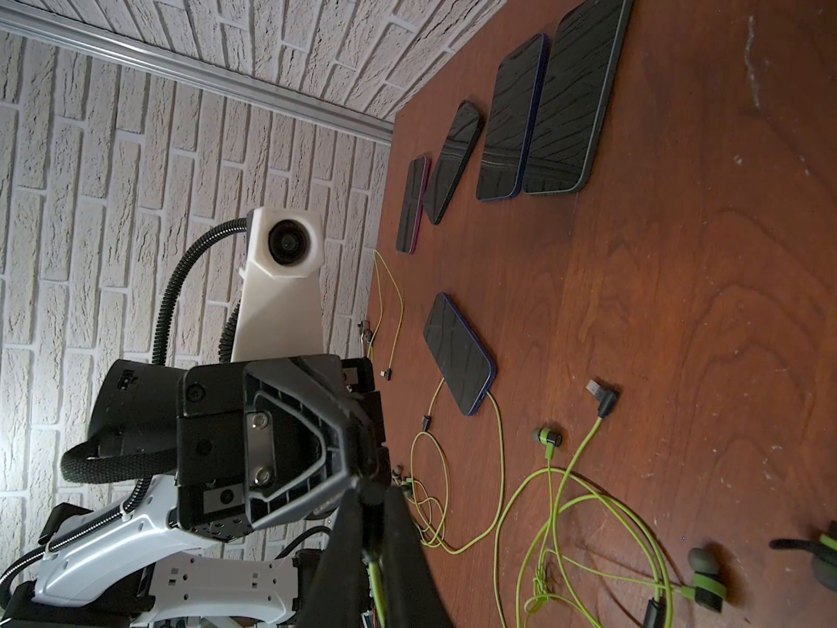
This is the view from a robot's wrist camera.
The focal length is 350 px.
How far must the arm move sideways so the gripper is aligned with the lone phone in centimetres? Positive means left. -> -9.5
Looking at this photo, what's the depth of the lone phone in centimetres? -> 41.1
Give the lateral move that would center the gripper on the earbud. Report lengths in centimetres. Use signs: + is left. -> -13.1
Looking at this photo, what's the depth of the earbud in centimetres? -> 27.5
